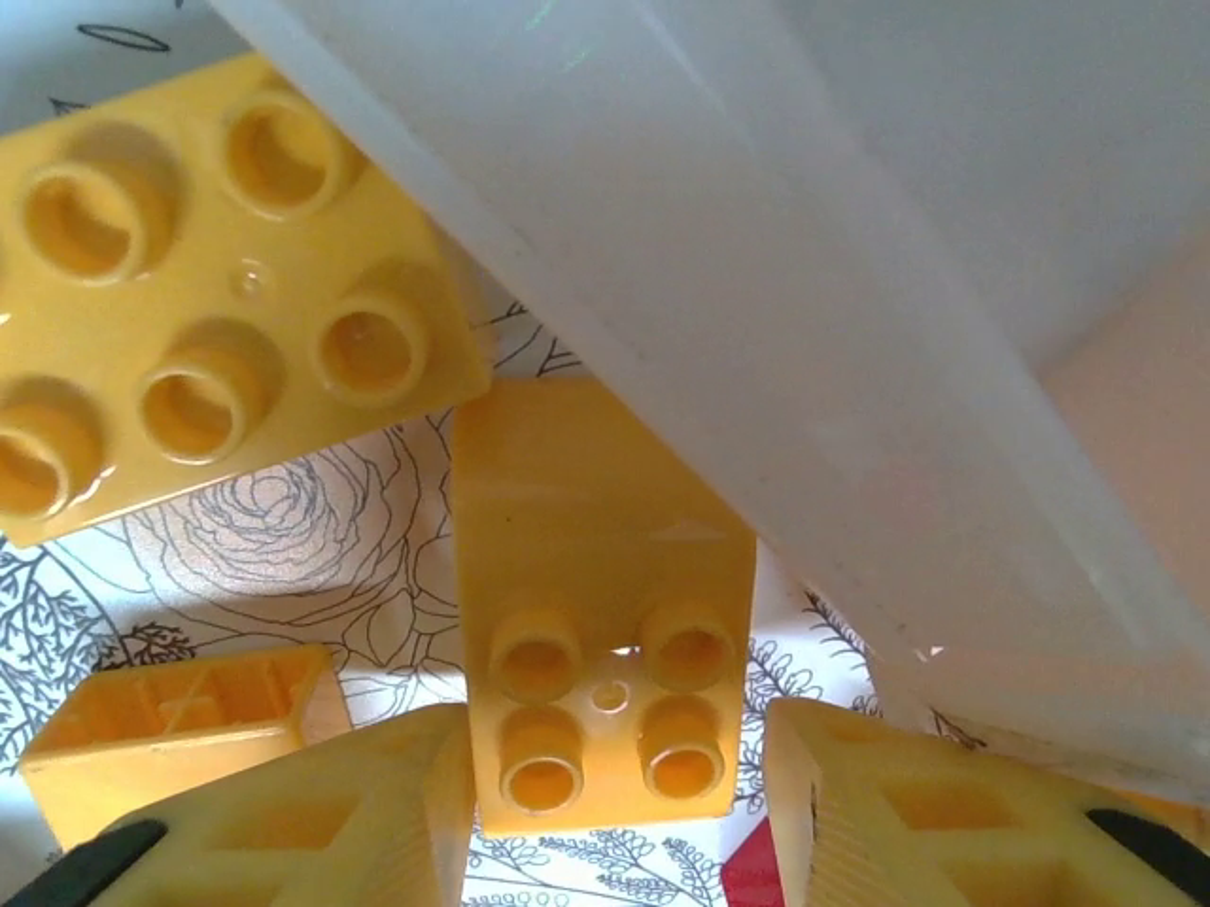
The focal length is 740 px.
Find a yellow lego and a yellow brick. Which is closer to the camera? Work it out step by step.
Yellow lego: at (229, 301), depth ≈ 6.2 cm
Yellow brick: at (140, 735), depth ≈ 8.5 cm
Compare the depths: 6.2 < 8.5
Closer to the camera: yellow lego
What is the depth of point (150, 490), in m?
0.067
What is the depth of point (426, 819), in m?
0.071
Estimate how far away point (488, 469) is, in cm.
7.5
